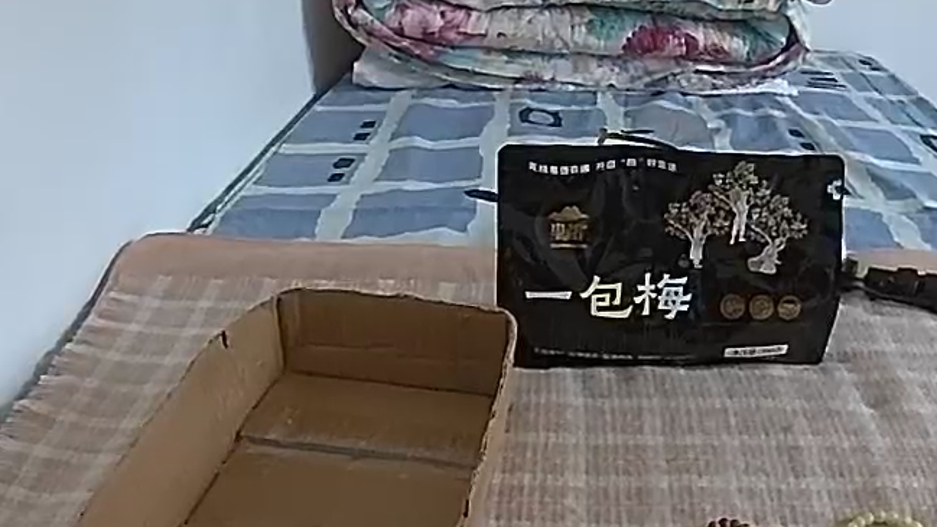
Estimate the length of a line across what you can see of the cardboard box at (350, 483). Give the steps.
Physical size: about 18.4 cm
Endpoints: (139, 433), (473, 513)
Size in pixels = sqrt((473 - 139)^2 + (513 - 433)^2) = 343 px
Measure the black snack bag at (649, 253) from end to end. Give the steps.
Physical size: about 23.3 cm
Endpoints: (498, 253), (840, 253)
Size in pixels = 840 - 498 = 342 px
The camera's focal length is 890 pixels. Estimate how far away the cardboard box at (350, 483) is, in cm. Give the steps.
Distance from the camera = focal length * physical size / size in pixels = 890 * 18.4 / 343 = 47.7 cm
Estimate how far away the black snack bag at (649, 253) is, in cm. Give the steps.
Distance from the camera = focal length * physical size / size in pixels = 890 * 23.3 / 342 = 60.6 cm
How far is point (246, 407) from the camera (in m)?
0.536
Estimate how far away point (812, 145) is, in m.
1.113
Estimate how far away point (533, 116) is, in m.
1.174
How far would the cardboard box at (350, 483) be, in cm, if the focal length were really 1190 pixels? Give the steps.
Distance from the camera = focal length * physical size / size in pixels = 1190 * 18.4 / 343 = 63.8 cm
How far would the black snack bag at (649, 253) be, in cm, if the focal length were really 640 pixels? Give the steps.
Distance from the camera = focal length * physical size / size in pixels = 640 * 23.3 / 342 = 43.6 cm
